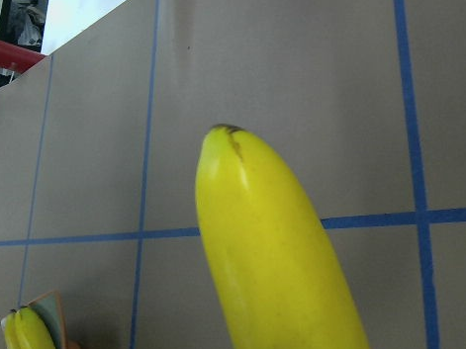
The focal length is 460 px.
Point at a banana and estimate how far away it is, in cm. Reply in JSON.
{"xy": [292, 318], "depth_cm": 13.2}
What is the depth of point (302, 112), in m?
0.460
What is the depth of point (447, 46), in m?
0.368
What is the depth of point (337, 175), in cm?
41.6
